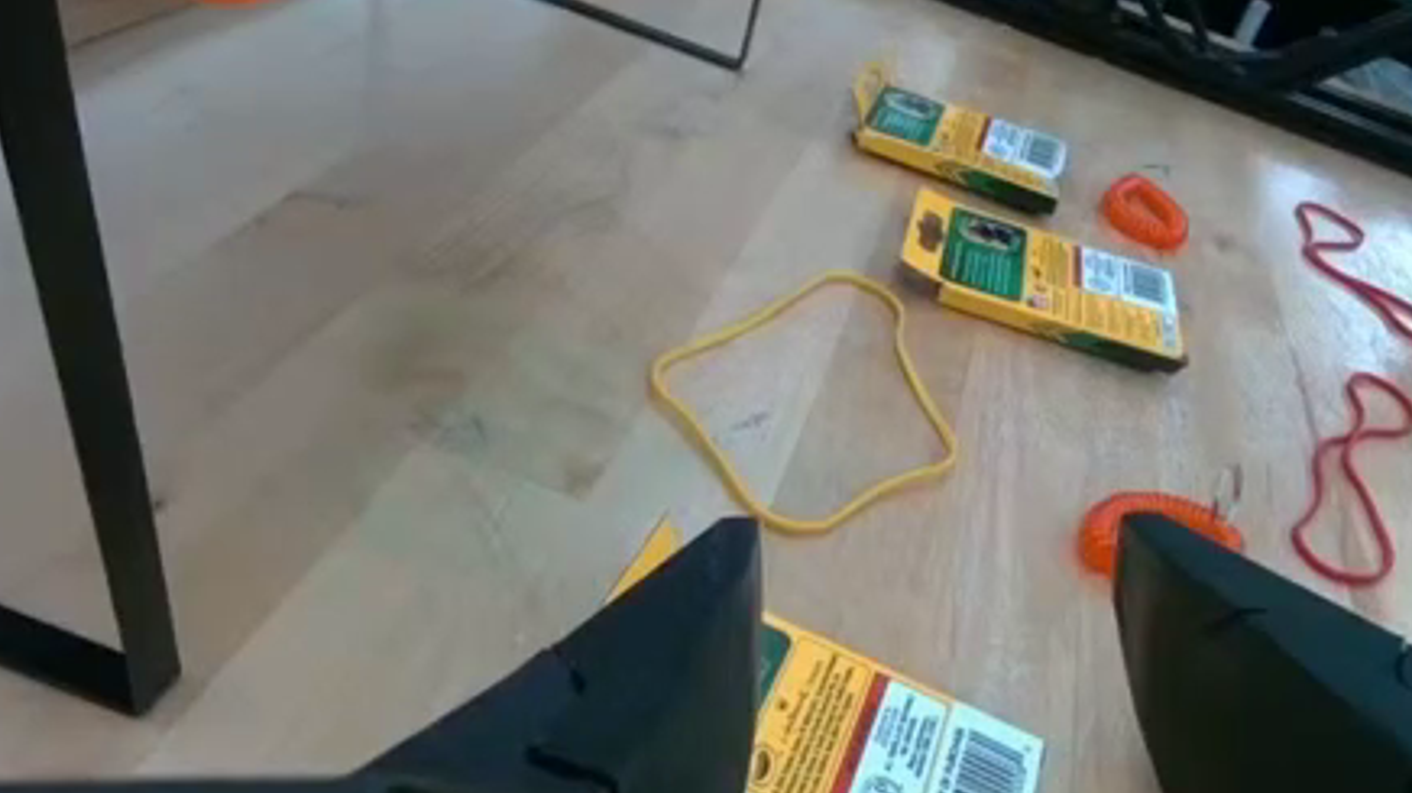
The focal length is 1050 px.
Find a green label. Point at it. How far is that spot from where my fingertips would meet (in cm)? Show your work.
Where the fingertips would meet: pixel (931, 553), depth ≈ 11.0 cm
Green label: pixel (989, 244), depth ≈ 42.1 cm
Ahead = object depth - fingertip depth = 42.1 - 11.0 = 31.1 cm
Right of the fingertips ≈ 5.2 cm
Down from the fingertips ≈ -6.9 cm
Distance = √(ahead² + right² + down²) = √(31.1² + 5.2² + (-6.9)²) = 32.3 cm
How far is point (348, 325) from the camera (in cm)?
29.6
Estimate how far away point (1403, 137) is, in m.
0.72
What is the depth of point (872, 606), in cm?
27.6
